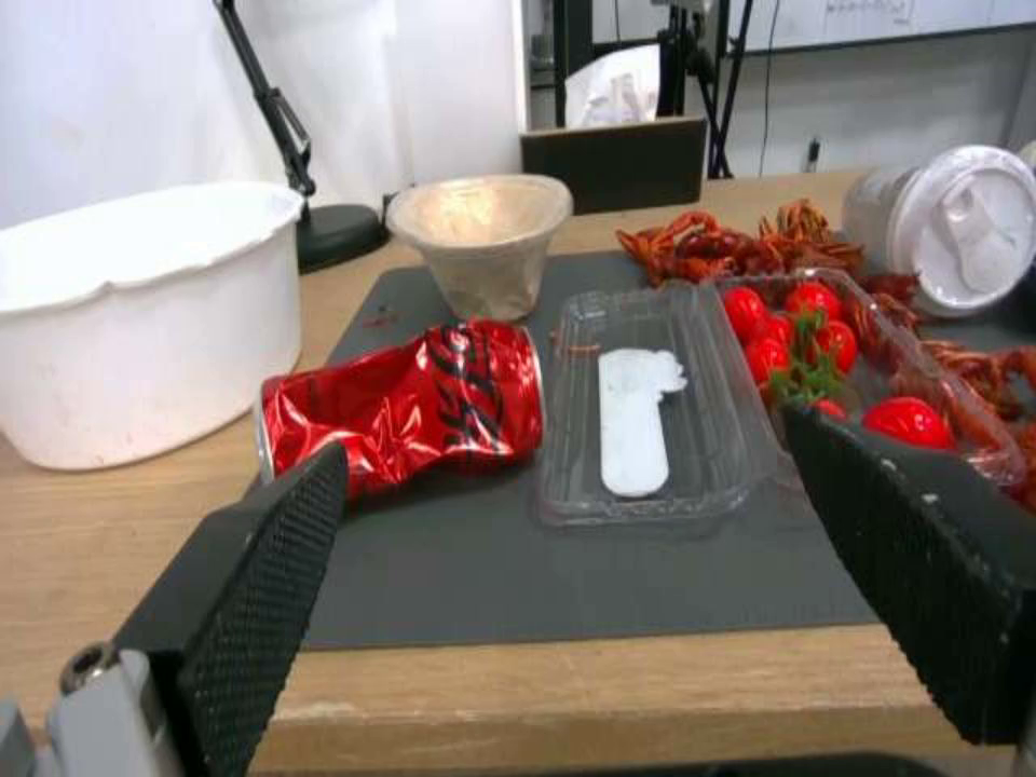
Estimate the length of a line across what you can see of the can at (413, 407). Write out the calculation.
Physical size: about 13.4 cm
Endpoints: (260, 443), (540, 379)
Size in the image = sqrt((540 - 260)^2 + (443 - 379)^2) = 287 px
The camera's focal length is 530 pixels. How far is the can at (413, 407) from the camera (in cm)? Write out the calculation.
Distance from the camera = focal length * physical size / size in the image = 530 * 13.4 / 287 = 24.7 cm
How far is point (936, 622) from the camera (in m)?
0.076
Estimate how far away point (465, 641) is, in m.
0.208
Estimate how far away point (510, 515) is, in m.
0.260
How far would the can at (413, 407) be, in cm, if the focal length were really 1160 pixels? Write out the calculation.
Distance from the camera = focal length * physical size / size in the image = 1160 * 13.4 / 287 = 54.2 cm
